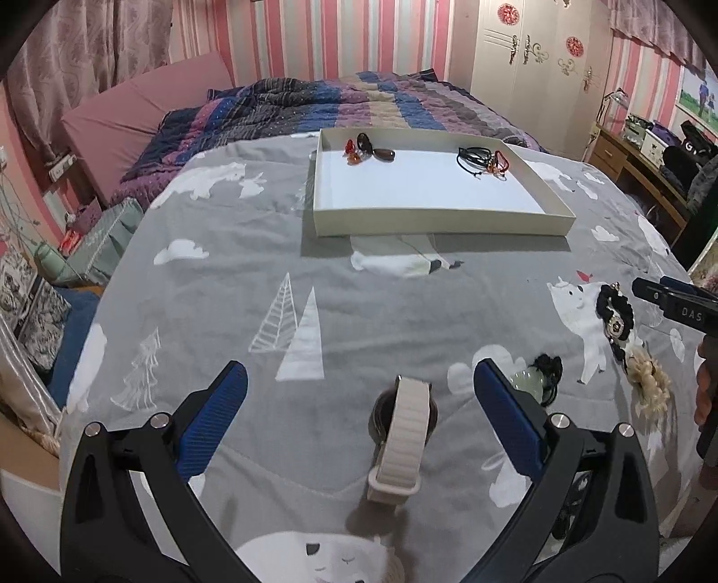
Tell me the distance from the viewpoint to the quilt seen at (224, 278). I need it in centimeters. 24.1 centimeters
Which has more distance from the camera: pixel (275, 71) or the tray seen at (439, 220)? pixel (275, 71)
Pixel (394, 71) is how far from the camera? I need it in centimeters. 211.9 centimeters
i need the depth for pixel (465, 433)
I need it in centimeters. 16.1 centimeters
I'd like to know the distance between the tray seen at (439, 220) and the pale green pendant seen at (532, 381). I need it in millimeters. 177 millimeters
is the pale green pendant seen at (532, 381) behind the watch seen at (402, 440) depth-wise yes
